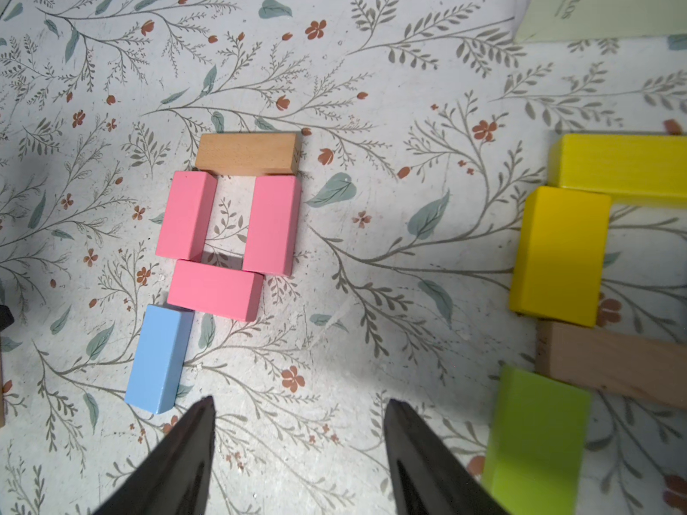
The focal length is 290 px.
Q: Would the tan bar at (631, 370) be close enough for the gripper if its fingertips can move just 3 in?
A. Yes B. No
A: B
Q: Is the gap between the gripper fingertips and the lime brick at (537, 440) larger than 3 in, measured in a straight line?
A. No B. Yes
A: B
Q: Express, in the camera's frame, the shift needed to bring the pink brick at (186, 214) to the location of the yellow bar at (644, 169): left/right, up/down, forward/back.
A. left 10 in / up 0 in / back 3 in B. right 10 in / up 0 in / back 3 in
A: B
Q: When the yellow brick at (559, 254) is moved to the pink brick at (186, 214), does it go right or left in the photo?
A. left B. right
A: A
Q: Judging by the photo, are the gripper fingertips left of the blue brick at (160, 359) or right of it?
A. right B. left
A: A
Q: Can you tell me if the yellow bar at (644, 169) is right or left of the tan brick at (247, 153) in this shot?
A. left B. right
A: B
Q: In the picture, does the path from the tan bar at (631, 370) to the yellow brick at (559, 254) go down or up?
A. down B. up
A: B
